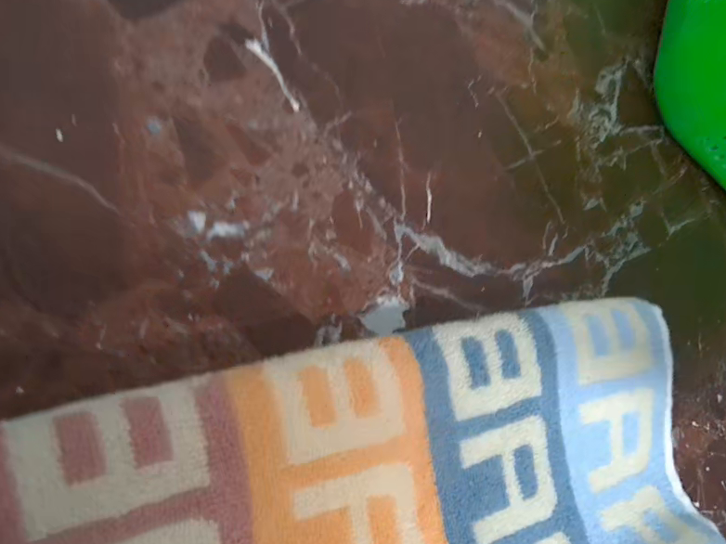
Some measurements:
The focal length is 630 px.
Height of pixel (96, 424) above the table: 1.0 inches
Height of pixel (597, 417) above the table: 0.8 inches
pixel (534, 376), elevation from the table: 0.9 inches
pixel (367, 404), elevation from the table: 0.9 inches
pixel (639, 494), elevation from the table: 0.6 inches
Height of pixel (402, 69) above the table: 0.0 inches
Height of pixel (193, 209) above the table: 0.0 inches
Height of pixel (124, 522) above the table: 0.9 inches
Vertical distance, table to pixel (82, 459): 1.0 inches
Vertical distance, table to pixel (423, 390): 0.9 inches
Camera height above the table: 7.5 inches
